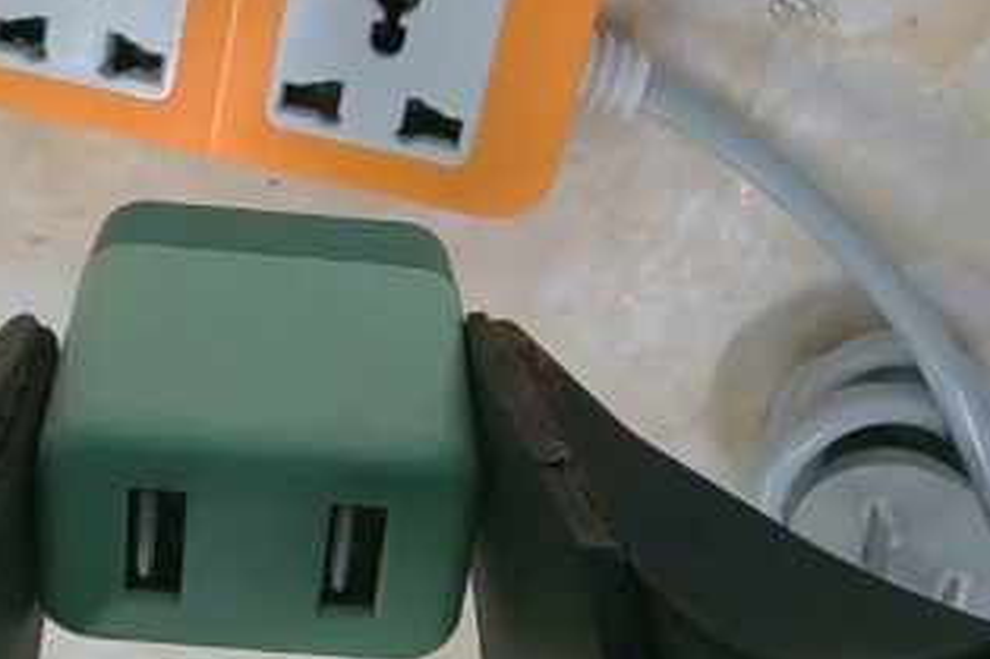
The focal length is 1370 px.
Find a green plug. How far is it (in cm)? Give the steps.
Pixel: (260, 461)
Edge pixels: (48, 413), (475, 448)
Span in the image = sqrt((475 - 48)^2 + (448 - 413)^2) = 428 px
True span: about 3.8 cm
Depth = focal length * true span / span in the image = 1370 * 3.8 / 428 = 12.2 cm
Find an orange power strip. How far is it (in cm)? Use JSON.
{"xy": [279, 14], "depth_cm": 21.7}
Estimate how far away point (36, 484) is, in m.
0.12
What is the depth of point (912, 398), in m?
0.23
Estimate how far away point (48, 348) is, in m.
0.13
